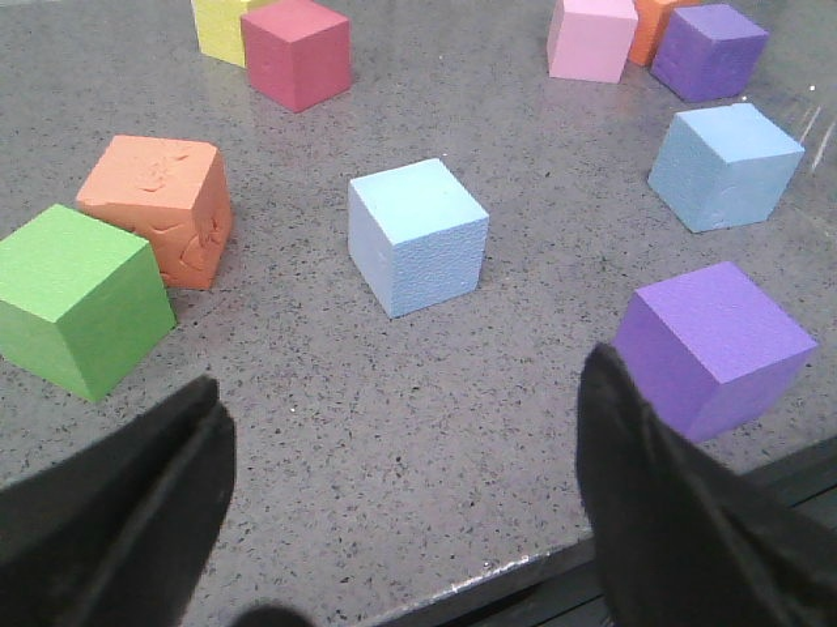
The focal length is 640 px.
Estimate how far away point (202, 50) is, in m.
0.57
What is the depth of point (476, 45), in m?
0.62
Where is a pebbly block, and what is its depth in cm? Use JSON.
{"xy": [710, 349], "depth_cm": 28.9}
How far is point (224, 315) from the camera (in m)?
0.36
